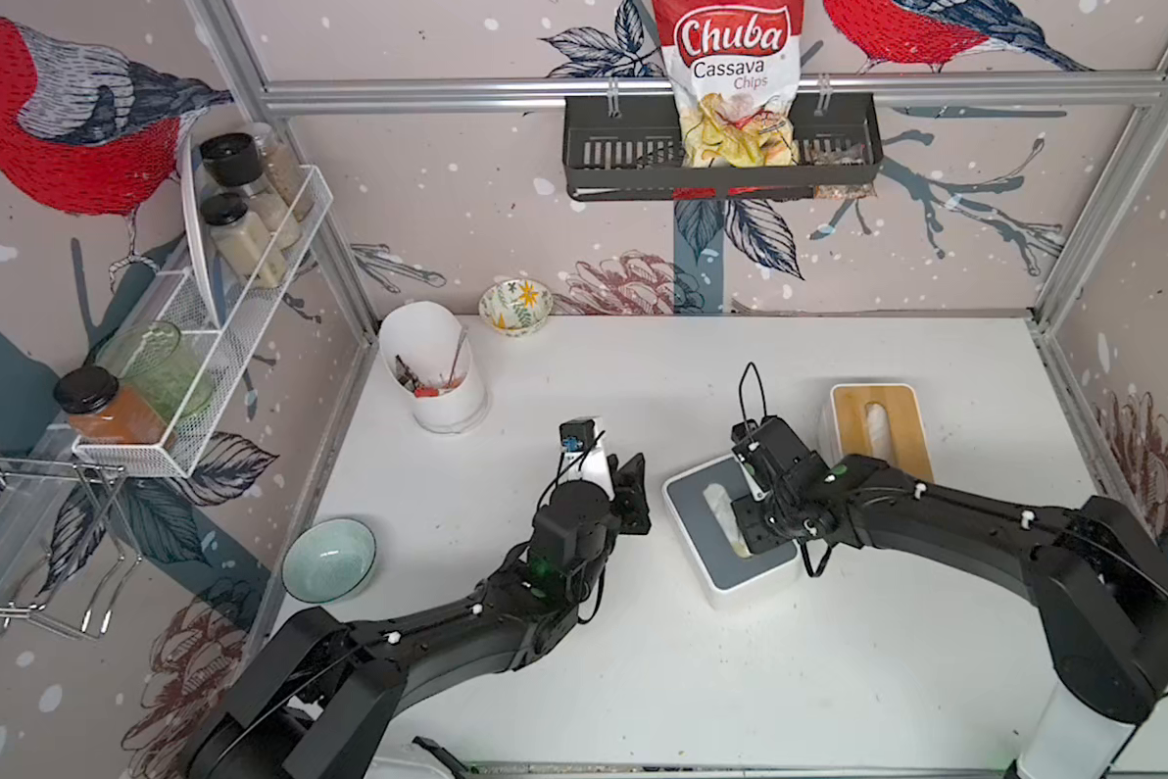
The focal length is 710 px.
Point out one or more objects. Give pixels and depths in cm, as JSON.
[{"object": "green glass cup", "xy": [151, 358], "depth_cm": 71.2}, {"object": "red Chuba chips bag", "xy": [734, 32], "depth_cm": 80.7}, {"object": "floral patterned small bowl", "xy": [510, 306], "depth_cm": 122.7}, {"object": "orange sauce jar", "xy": [96, 406], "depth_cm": 59.6}, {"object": "white utensil holder cup", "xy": [426, 346], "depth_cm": 101.8}]
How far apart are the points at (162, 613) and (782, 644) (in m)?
0.714
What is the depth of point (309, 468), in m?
1.094
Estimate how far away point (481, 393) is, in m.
1.088
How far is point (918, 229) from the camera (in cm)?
117.6
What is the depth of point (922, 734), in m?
0.810
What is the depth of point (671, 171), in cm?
92.9
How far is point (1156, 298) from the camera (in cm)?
99.5
